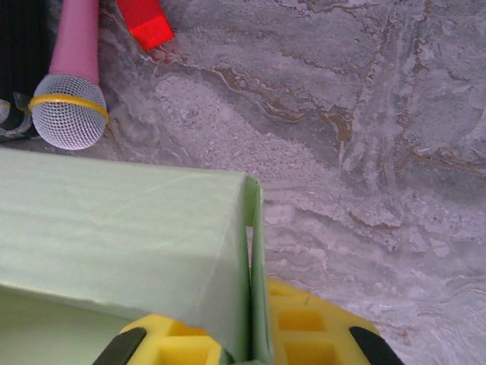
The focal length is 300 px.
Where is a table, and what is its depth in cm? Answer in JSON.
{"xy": [342, 114], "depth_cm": 24.0}
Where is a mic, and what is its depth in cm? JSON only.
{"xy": [72, 75], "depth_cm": 21.5}
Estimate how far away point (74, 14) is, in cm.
23.4
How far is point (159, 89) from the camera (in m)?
0.253
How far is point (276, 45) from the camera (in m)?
0.249
